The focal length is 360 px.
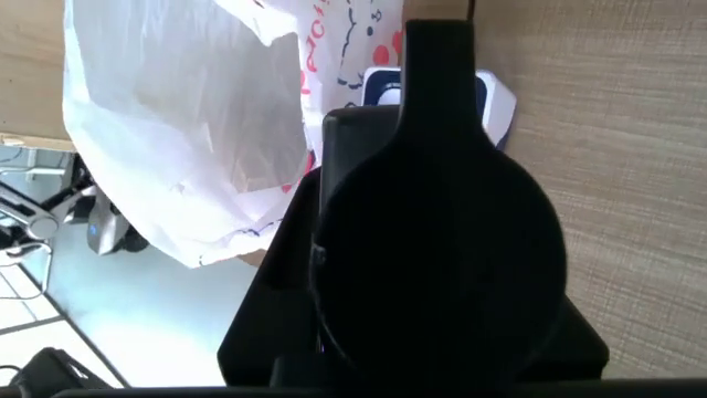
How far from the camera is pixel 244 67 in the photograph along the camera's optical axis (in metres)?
0.40

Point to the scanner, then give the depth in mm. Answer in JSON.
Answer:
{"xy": [495, 100], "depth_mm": 217}

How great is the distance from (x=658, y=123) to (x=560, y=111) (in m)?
0.06

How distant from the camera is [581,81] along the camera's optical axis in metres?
0.24

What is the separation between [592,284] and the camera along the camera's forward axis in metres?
0.23

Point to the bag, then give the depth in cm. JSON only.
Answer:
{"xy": [188, 122], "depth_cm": 39.1}

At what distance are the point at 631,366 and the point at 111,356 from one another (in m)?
2.41

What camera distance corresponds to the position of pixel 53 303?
2.36 meters

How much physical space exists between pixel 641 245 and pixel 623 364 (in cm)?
7.6

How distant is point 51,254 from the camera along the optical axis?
2.43m

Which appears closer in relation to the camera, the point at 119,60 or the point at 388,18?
the point at 388,18

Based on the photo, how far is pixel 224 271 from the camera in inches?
58.79

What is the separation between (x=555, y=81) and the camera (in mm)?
251

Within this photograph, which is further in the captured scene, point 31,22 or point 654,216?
point 31,22

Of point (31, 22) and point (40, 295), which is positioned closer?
point (31, 22)

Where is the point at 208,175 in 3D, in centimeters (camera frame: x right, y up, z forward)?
(-15.5, 2.3, 38.2)

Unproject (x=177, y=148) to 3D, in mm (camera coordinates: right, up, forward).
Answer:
(-181, 49, 368)

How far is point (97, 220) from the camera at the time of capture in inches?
61.74

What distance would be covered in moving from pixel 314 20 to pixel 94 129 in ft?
0.83
